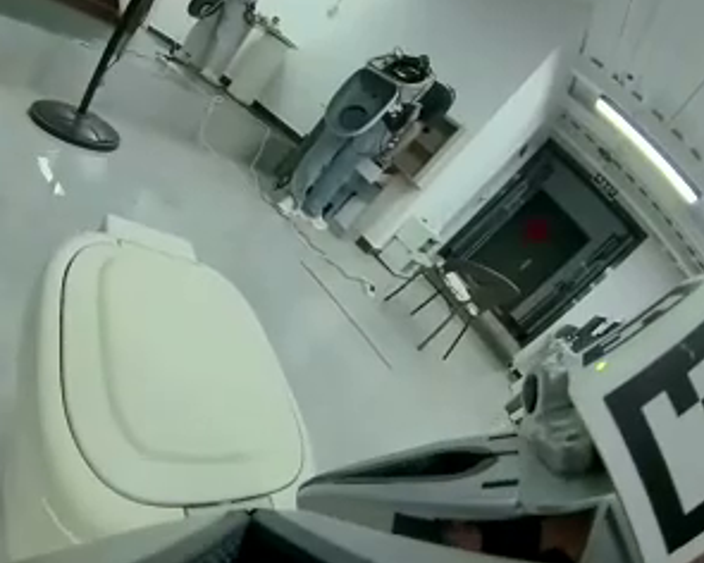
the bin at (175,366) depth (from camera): 0.22 meters.
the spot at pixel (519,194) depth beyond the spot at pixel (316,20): 2.32 meters.
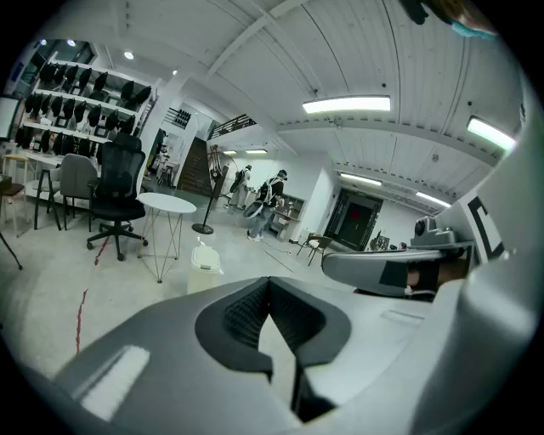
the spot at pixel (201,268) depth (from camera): 0.75 meters.
